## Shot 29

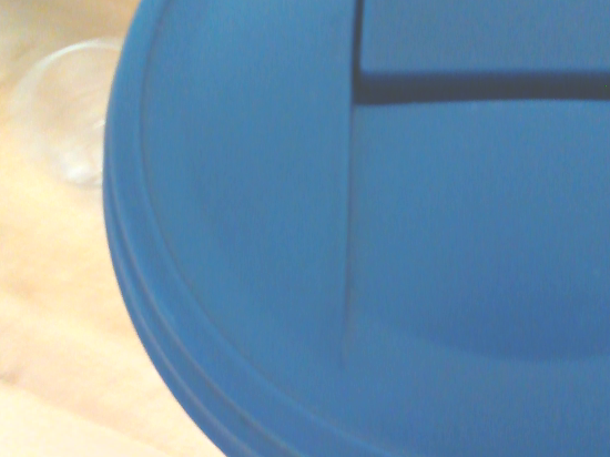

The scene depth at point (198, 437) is 42 cm.
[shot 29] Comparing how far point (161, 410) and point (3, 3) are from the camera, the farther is point (3, 3).
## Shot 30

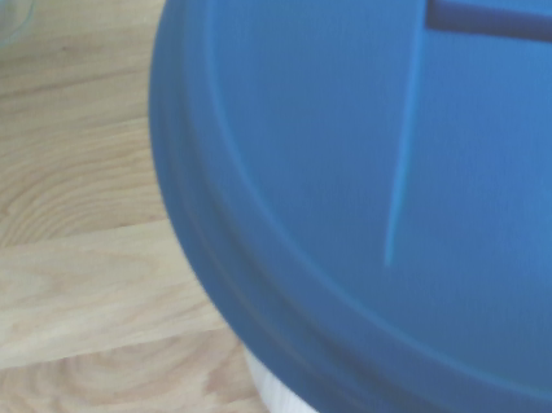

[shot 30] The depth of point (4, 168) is 34 cm.
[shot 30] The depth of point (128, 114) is 35 cm.
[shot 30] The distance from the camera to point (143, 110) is 35 cm.
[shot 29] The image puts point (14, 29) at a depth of 49 cm.
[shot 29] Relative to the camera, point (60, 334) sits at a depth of 43 cm.
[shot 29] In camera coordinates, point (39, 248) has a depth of 44 cm.
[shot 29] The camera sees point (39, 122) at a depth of 47 cm.
